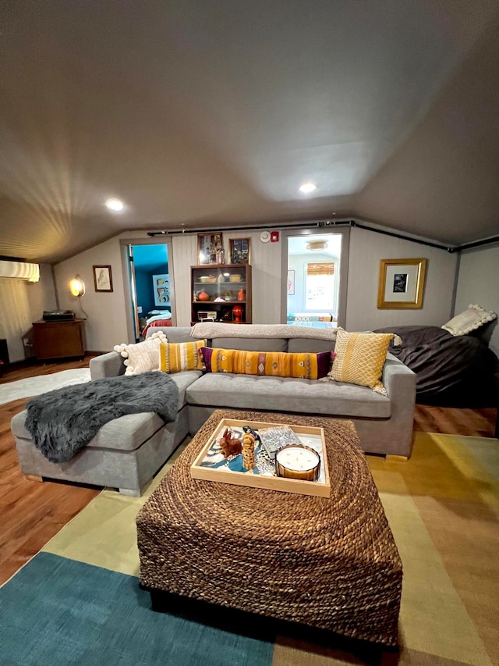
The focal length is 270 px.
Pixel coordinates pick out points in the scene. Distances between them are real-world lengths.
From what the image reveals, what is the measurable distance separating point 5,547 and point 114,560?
0.57 metres

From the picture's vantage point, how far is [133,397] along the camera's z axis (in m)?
1.79

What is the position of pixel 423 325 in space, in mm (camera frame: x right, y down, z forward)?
(2497, -112, 3846)

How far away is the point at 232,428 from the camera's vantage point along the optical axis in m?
1.54

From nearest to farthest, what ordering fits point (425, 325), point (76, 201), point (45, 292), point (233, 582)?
1. point (233, 582)
2. point (76, 201)
3. point (425, 325)
4. point (45, 292)

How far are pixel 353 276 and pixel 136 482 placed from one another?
3654 millimetres

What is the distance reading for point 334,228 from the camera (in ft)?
12.6

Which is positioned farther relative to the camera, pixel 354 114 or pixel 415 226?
pixel 415 226

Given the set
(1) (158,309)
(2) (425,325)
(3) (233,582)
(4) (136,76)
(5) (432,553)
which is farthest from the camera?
(1) (158,309)

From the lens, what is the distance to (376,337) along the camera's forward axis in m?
2.12

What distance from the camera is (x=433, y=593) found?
109 centimetres

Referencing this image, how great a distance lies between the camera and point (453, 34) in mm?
1190

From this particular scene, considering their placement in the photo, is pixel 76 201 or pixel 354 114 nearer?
pixel 354 114

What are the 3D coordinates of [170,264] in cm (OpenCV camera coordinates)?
(-131, -114, 445)

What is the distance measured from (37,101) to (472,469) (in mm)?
3774

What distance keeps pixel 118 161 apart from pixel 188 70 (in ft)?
4.10

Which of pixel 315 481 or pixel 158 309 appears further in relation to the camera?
pixel 158 309

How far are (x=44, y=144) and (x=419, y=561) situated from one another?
11.9 feet

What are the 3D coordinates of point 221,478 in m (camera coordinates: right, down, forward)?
(-0.11, 0.60, 1.11)

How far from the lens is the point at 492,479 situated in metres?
1.71

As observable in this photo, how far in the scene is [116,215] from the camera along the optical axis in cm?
373

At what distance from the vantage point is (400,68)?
1377 mm

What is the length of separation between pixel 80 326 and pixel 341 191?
4.58 meters
